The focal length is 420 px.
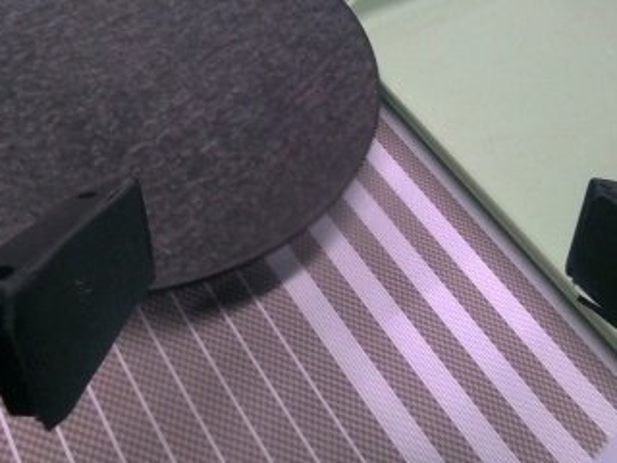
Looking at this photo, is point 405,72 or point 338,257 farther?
point 405,72

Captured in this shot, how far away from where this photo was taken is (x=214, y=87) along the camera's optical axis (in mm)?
197

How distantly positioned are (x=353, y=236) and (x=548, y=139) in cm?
12.0

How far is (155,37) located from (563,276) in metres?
0.219

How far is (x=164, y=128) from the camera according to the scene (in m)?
0.187

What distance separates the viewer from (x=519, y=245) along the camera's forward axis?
18.1 centimetres

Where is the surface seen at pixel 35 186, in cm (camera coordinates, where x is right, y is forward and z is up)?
(-10.4, 16.6, 1.7)

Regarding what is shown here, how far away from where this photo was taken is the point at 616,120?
0.218 meters

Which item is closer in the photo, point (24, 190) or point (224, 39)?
point (24, 190)

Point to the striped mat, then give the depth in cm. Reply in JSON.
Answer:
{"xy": [388, 355], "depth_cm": 15.6}

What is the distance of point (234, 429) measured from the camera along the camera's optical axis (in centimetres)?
14.2

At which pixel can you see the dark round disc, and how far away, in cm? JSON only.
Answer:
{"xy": [145, 116], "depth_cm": 18.9}

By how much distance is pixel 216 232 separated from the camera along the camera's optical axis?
0.156 metres

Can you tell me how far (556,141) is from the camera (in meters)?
0.208

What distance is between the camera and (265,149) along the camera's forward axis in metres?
0.180

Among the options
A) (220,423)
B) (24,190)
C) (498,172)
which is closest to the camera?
(220,423)

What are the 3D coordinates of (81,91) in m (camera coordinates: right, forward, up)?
(-0.101, 0.192, 0.062)

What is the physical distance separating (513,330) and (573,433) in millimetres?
41

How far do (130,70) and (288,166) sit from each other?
93 mm
